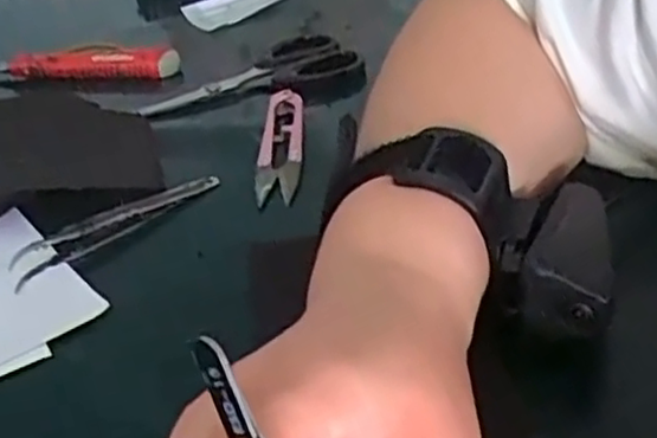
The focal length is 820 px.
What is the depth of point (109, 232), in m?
0.376
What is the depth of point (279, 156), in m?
0.425
